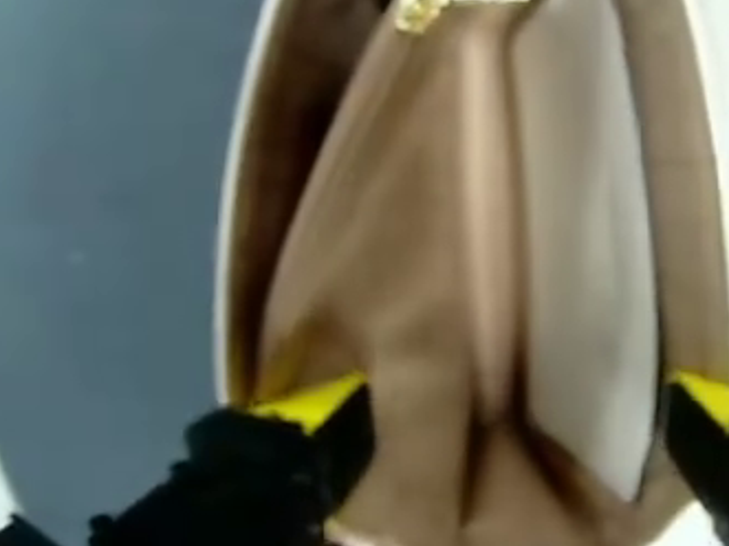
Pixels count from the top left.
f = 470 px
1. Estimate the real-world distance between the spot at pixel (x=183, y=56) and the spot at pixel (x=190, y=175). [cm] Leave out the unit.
5.3
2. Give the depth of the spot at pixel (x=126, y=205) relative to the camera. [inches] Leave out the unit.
7.7
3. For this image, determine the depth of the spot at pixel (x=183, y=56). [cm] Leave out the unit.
18.5
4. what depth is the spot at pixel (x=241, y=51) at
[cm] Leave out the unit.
18.4
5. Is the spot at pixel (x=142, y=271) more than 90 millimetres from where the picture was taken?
yes
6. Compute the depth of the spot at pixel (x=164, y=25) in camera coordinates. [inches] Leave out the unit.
7.2
